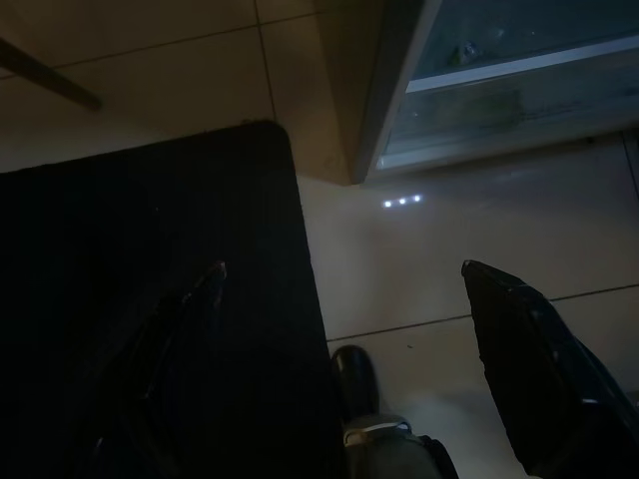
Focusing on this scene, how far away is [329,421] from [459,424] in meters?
0.190

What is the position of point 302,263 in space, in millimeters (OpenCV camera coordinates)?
(-34, 41, 649)

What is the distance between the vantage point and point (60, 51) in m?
0.762

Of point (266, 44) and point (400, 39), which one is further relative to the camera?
point (266, 44)

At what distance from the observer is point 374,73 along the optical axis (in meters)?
0.292

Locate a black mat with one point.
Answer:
(150, 298)

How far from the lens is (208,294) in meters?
0.097

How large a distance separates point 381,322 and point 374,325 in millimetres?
12

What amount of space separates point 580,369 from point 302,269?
58.5 centimetres

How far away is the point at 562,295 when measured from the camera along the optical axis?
0.623 meters

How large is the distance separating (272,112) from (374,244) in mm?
283

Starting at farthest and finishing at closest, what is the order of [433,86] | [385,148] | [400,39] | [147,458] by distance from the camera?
[385,148] → [433,86] → [400,39] → [147,458]

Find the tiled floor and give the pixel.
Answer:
(440, 250)

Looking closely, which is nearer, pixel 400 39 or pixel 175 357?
pixel 175 357

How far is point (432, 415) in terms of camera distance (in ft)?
1.956

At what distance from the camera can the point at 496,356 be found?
0.299 feet

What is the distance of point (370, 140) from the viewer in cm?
43.4

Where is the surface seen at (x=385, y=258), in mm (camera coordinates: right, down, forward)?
(99, 33, 641)

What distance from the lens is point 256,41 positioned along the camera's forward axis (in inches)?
27.75
